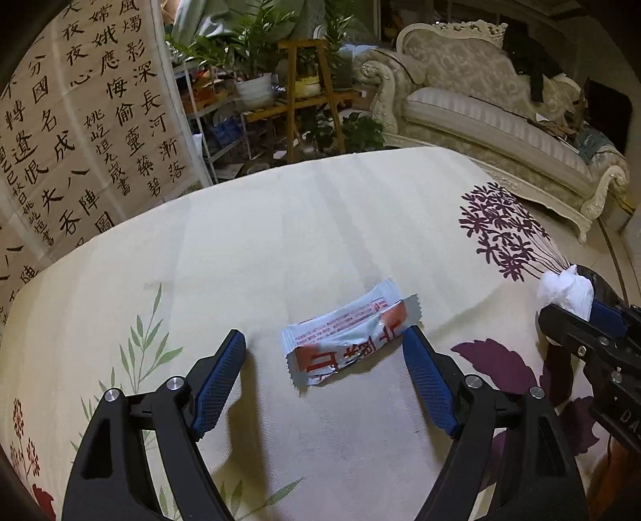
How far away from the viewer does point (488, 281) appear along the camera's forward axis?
0.135m

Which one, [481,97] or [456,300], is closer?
[456,300]

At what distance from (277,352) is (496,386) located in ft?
0.395

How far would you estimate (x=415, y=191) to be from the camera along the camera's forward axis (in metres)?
0.193

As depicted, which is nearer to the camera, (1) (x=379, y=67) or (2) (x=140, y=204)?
(2) (x=140, y=204)

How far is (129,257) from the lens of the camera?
0.171m

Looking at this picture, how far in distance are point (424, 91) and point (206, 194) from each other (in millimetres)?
1445

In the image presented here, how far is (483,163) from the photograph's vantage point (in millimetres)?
1102

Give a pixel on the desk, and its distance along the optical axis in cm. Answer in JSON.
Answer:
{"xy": [281, 241], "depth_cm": 16.7}

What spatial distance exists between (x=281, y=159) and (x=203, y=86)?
0.612 meters

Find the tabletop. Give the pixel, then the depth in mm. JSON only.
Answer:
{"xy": [321, 225], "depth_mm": 174}

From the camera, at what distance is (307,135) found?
1098 mm

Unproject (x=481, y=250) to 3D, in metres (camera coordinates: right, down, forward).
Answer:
(0.114, -0.014, 0.151)

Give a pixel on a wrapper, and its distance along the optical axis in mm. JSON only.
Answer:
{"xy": [350, 336], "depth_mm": 108}

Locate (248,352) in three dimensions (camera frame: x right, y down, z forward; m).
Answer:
(-0.040, 0.044, 0.120)

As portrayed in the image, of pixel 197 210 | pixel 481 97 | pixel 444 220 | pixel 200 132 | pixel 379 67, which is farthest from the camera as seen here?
pixel 481 97

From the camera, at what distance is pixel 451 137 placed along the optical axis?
3.629 ft

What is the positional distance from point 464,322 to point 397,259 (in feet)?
0.190

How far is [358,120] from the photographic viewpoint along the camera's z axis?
3.834 ft
